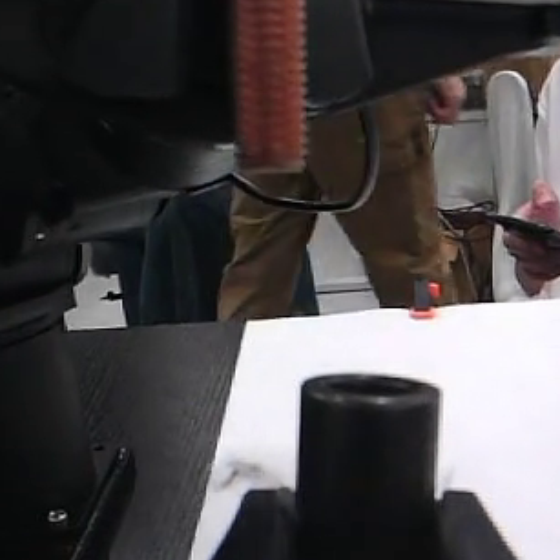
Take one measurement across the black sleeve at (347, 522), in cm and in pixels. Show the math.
Physical size ≈ 1.8 cm
Edge pixels: (295, 520), (437, 528)
Size in the image = √((437 − 295)² + (528 − 520)²) = 142 px
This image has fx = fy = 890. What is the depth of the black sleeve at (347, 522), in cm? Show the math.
Depth = focal length × physical size / size in the image = 890 × 1.8 / 142 = 11.3 cm
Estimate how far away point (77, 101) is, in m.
0.165
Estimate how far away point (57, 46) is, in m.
0.160
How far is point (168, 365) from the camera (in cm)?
58.9
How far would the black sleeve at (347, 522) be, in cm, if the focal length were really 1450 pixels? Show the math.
Depth = focal length × physical size / size in the image = 1450 × 1.8 / 142 = 18.4 cm
